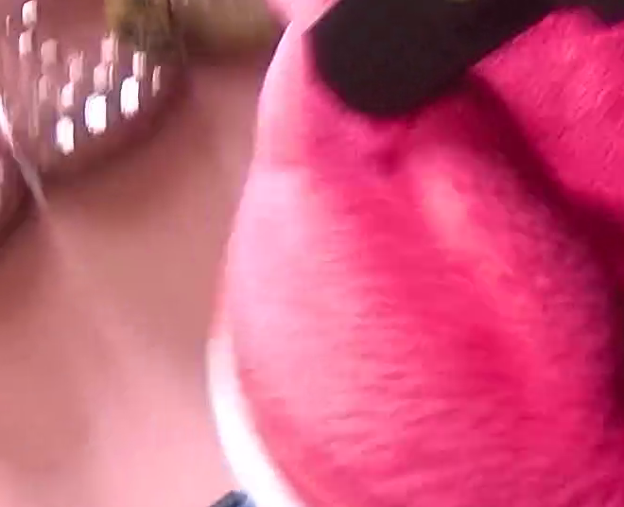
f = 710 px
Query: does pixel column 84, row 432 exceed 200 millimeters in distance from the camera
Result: yes
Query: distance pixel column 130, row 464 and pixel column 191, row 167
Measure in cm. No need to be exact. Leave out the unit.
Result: 13
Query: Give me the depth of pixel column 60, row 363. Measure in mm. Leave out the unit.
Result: 272
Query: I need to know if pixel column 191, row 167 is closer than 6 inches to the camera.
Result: no
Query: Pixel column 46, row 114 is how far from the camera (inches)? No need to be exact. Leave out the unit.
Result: 12
